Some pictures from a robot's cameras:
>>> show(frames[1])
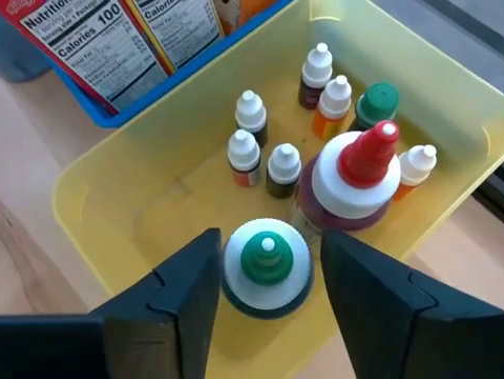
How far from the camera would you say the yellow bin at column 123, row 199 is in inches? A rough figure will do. Approx. 8 inches
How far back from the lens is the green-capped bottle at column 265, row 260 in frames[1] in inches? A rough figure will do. Approx. 4 inches
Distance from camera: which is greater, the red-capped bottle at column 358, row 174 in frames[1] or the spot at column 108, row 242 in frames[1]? The spot at column 108, row 242 in frames[1]
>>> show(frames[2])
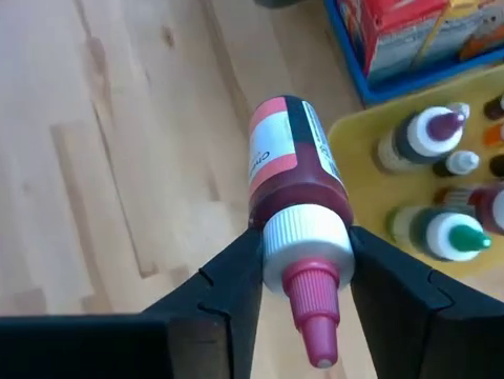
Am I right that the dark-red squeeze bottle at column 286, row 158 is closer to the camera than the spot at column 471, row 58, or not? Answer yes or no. Yes
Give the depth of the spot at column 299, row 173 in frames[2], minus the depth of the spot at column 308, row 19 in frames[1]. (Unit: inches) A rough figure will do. -3 inches
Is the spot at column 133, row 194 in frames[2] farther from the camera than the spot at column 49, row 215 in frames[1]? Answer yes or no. Yes
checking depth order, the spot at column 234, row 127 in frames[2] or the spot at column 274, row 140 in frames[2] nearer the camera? The spot at column 274, row 140 in frames[2]
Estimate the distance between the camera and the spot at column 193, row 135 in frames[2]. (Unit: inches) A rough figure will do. Approx. 12 inches
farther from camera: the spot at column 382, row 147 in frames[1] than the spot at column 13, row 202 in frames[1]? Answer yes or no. No
